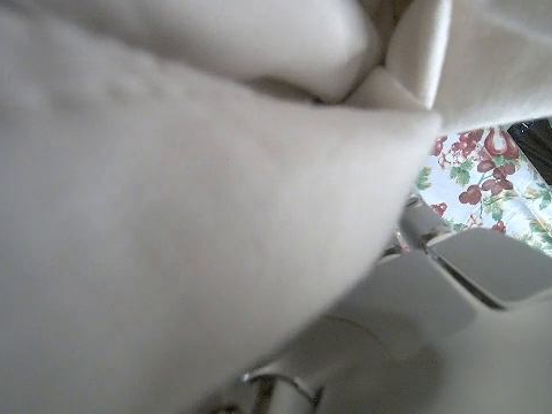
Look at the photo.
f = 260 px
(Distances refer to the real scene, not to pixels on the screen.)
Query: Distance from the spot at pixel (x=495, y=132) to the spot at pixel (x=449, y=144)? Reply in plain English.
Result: Straight line: 9.8 centimetres.
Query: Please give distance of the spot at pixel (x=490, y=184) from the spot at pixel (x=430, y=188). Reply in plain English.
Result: They're about 13.4 centimetres apart.
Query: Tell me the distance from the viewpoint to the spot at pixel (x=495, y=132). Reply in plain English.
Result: The depth is 52.4 centimetres.
